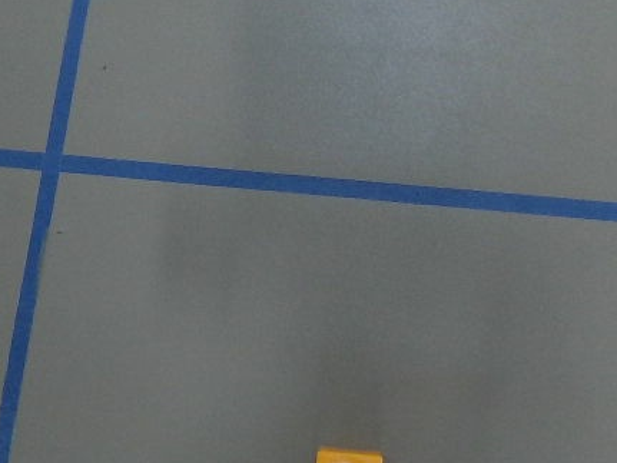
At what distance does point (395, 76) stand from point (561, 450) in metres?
0.211

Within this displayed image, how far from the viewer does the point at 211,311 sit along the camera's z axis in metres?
0.345

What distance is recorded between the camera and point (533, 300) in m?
0.337

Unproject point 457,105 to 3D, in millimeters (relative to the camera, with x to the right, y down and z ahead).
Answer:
(80, -67, 359)

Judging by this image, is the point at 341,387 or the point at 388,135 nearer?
the point at 341,387

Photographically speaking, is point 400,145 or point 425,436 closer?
point 425,436

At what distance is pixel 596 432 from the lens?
32.3cm

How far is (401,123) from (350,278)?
0.289ft

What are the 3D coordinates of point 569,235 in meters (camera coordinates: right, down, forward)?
(0.134, 0.002, 0.343)

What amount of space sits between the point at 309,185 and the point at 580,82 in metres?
0.154

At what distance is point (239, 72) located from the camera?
37.0 cm

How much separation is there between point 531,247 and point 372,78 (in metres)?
0.123

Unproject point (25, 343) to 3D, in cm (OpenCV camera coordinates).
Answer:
(-15.0, 5.9, 34.7)

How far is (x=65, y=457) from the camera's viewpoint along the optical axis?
33.4 centimetres

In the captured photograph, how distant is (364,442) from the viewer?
1.074 feet

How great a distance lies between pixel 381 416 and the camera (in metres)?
0.330

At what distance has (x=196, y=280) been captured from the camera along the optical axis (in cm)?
34.9

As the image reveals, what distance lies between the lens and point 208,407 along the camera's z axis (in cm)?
33.5

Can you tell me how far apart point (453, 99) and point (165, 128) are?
0.157 meters

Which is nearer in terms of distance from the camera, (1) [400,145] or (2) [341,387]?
(2) [341,387]

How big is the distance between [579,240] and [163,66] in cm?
24.2
